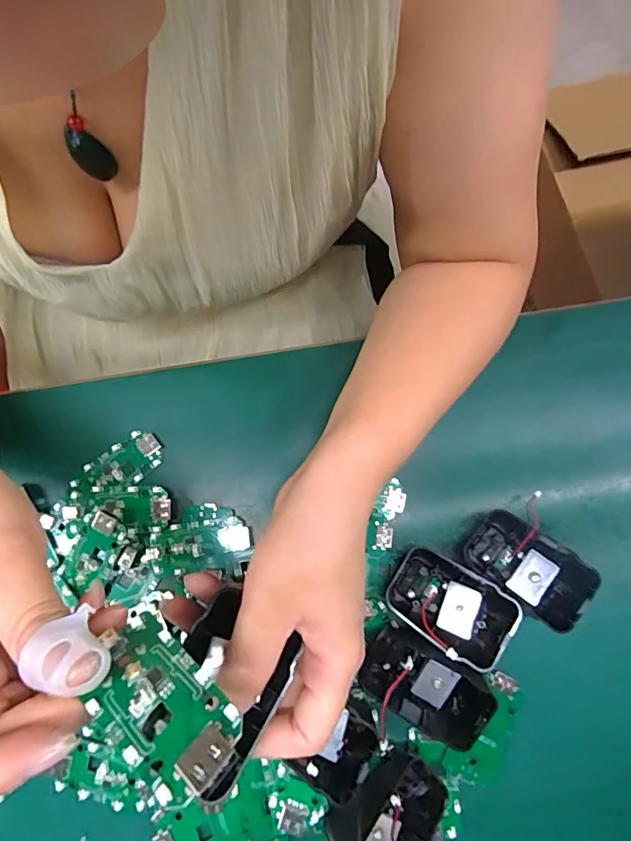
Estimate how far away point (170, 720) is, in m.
0.143
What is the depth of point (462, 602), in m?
0.264
